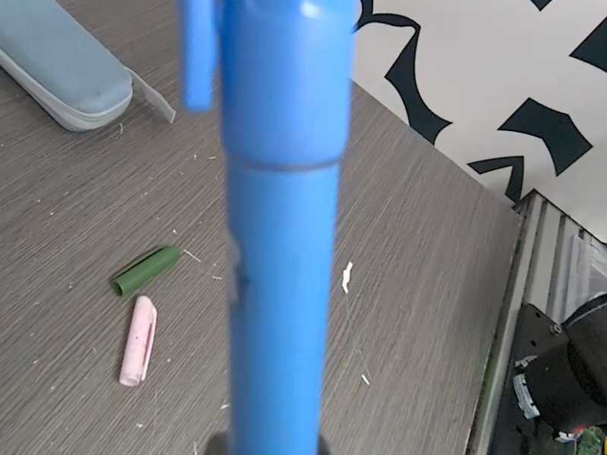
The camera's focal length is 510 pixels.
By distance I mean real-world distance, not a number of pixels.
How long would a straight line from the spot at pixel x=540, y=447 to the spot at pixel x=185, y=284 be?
Approximately 32.6 centimeters.

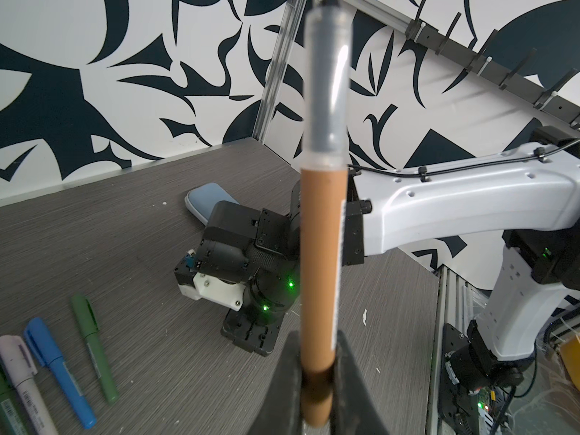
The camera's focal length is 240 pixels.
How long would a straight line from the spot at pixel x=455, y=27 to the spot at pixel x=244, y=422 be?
Approximately 76.7 centimeters.

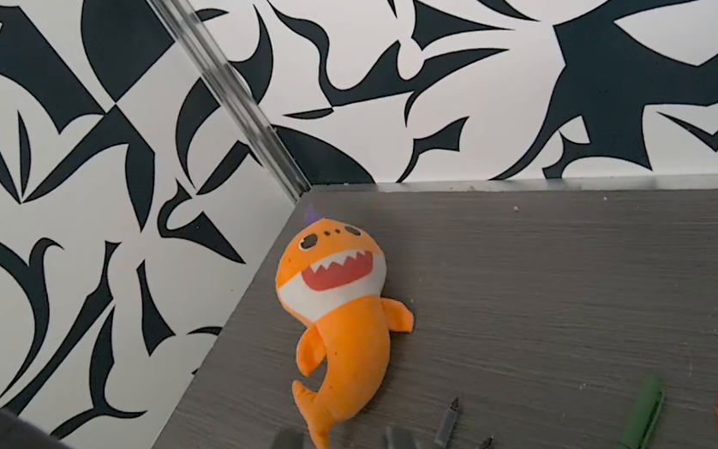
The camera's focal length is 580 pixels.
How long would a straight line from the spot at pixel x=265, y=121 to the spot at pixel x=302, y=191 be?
Approximately 13.2 centimeters.

